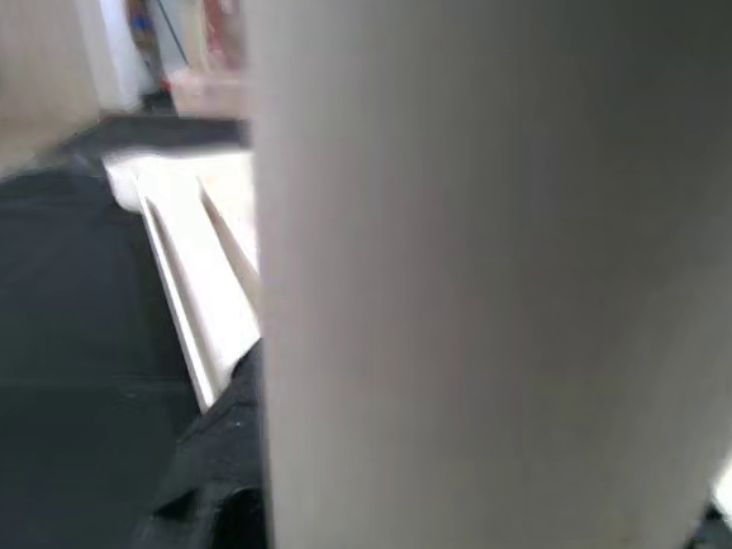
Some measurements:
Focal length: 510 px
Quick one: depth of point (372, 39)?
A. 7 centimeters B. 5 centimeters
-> B. 5 centimeters
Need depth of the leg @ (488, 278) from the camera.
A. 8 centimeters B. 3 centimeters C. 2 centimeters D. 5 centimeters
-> D. 5 centimeters
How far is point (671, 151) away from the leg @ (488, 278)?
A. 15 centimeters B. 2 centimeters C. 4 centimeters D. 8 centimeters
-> B. 2 centimeters
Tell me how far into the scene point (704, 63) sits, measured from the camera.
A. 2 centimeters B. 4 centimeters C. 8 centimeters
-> B. 4 centimeters
